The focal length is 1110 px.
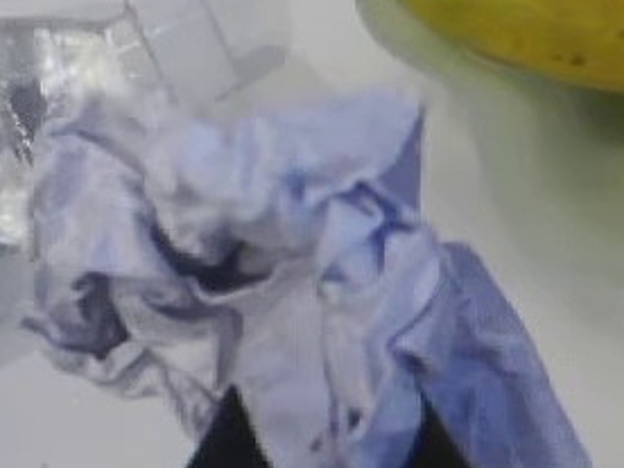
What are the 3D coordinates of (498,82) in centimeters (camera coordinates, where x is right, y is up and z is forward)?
(4.8, 3.9, 28.1)

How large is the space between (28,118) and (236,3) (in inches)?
3.02

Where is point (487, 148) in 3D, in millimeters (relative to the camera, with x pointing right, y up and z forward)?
(47, 23, 298)

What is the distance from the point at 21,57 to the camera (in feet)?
0.935

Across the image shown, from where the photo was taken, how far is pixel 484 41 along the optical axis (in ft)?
0.881

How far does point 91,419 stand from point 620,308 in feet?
0.469

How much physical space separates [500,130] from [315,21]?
0.225ft

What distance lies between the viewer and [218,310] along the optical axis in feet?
0.323

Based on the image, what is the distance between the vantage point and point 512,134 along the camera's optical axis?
11.67 inches

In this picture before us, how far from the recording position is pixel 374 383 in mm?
92

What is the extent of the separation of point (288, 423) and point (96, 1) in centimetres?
26.2

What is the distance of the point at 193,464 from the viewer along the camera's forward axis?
0.320 feet

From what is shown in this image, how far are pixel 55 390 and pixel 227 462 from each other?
217mm

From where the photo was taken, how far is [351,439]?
9.3 cm

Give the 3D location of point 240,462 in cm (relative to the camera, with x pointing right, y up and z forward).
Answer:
(-0.6, -2.0, 9.7)

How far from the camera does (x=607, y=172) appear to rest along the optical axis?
11.73 inches

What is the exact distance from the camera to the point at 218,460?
0.098 meters
